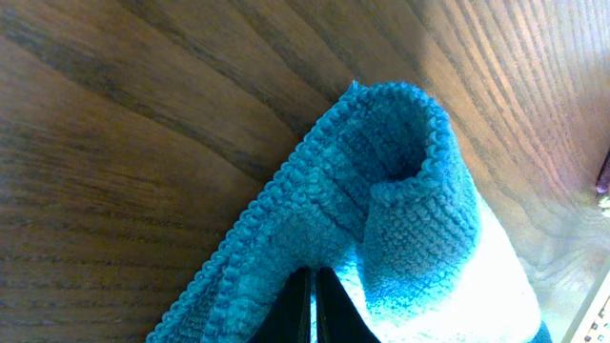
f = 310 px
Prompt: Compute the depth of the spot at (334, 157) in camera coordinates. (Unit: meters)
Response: 0.080 m or so.

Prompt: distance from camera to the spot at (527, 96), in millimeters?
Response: Its depth is about 153 mm.

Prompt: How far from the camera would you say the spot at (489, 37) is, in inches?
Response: It's 4.6 in away.

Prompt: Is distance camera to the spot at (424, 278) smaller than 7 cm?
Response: No

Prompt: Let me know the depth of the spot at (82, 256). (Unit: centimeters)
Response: The camera is 6.0 cm from the spot at (82, 256).

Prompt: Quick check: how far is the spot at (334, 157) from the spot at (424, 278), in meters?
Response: The distance is about 0.044 m.

